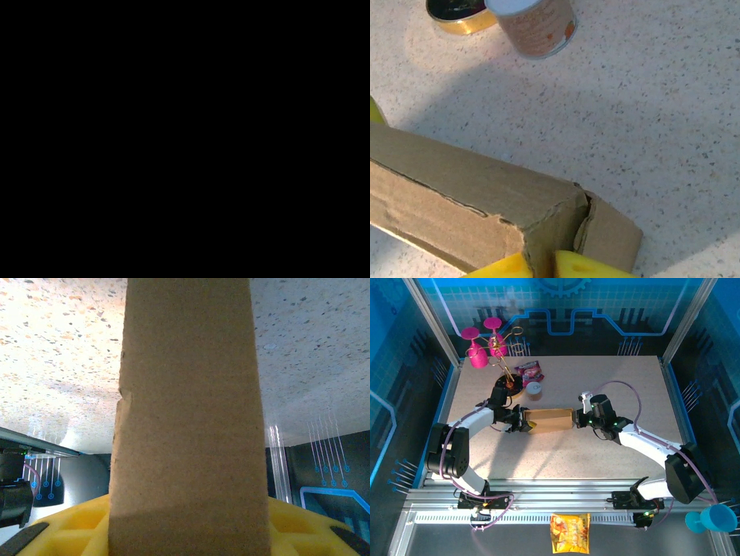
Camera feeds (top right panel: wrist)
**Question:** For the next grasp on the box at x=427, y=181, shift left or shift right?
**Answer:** left

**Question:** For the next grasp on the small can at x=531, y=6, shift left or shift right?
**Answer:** left

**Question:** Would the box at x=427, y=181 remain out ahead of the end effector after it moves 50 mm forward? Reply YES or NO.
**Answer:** NO

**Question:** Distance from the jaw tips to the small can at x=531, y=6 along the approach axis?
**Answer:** about 9.2 in

